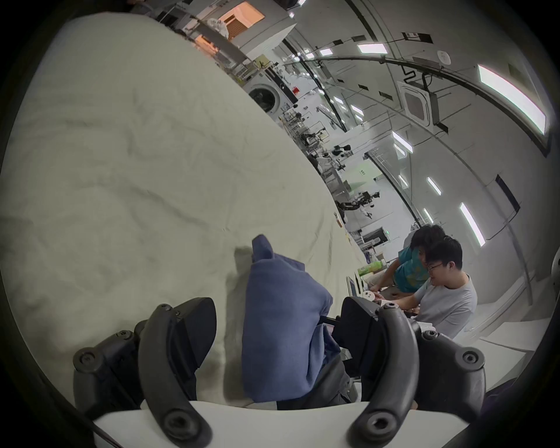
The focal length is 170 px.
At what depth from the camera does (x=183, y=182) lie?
6.68 inches

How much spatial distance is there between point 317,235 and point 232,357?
0.418 m

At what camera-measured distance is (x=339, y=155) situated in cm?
469.4

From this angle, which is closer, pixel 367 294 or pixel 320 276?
pixel 320 276

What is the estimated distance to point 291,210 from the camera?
1.344 ft

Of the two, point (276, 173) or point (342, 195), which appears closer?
point (276, 173)

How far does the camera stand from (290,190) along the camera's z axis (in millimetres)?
477

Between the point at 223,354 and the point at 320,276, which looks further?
the point at 320,276

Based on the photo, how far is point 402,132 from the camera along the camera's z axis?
18.843 ft

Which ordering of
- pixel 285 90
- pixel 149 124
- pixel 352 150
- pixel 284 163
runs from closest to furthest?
pixel 149 124
pixel 284 163
pixel 285 90
pixel 352 150

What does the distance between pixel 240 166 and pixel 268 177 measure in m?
0.102

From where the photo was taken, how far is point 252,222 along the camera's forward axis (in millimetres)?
252

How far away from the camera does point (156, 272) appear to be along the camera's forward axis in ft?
0.348

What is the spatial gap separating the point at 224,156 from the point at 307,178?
1.998ft

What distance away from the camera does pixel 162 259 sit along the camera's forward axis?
0.379 feet

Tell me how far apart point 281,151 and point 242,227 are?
1.625ft

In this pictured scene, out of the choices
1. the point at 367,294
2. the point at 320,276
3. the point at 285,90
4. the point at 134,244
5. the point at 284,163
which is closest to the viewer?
the point at 134,244

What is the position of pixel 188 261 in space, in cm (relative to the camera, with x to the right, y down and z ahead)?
(-8.6, 3.5, 13.7)

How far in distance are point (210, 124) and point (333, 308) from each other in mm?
496

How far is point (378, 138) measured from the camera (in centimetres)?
607.7

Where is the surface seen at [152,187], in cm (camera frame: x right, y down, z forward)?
(-12.8, -3.7, 13.0)

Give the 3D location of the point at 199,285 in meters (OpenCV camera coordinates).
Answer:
(-0.075, 0.057, 0.136)

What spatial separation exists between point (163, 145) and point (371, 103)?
9.589 meters
